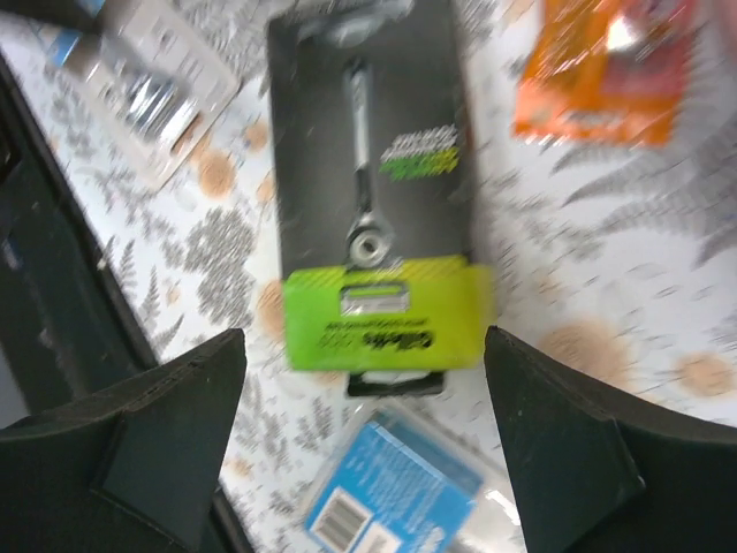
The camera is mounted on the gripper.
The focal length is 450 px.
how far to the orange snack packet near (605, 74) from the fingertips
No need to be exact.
18 centimeters.
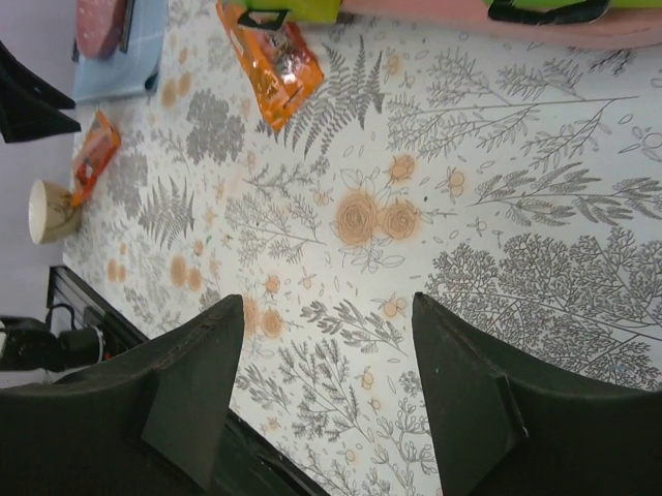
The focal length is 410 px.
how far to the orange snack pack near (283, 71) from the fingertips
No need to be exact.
29 centimeters.
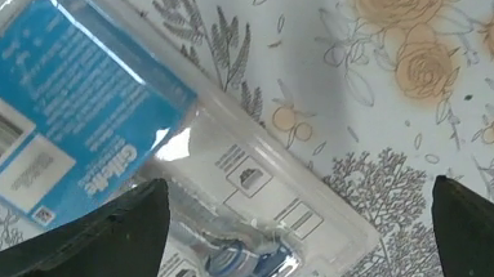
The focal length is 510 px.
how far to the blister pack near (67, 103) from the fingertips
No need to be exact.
10 centimeters.
